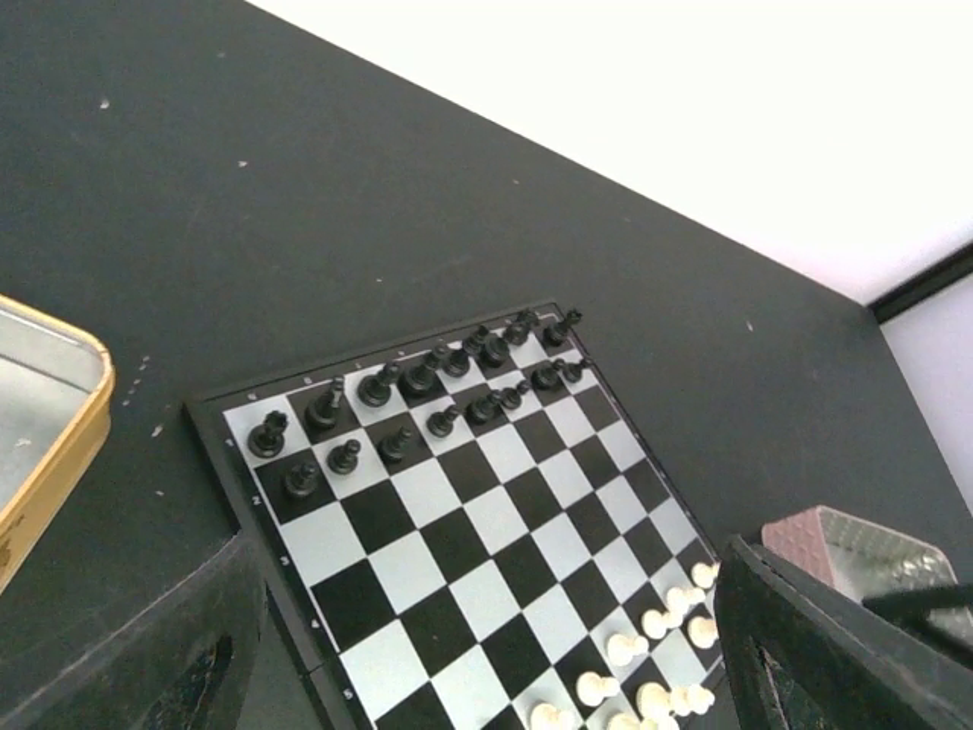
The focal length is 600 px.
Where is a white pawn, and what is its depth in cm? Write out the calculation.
Position in the image: (593, 688)
Edges: (576, 689), (619, 689)
Apparent size = 619 - 576 = 43 px
Physical size ≈ 2.3 cm
Depth = focal length · physical size / apparent size = 600 · 2.3 / 43 = 32.1 cm
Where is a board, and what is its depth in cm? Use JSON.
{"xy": [453, 581], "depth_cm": 30.9}
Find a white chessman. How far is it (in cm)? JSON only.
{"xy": [704, 634], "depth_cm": 36.4}
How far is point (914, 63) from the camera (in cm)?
57.8
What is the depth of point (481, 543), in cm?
32.8
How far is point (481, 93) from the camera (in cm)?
59.5
